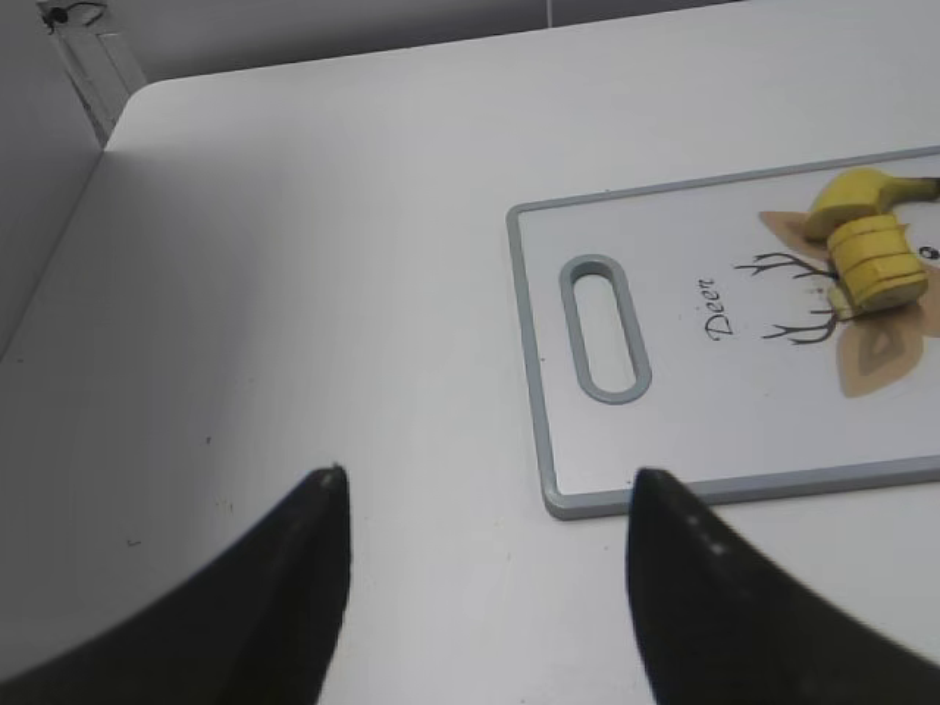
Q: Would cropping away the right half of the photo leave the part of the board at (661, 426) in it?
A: no
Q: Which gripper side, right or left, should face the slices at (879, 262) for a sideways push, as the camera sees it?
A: right
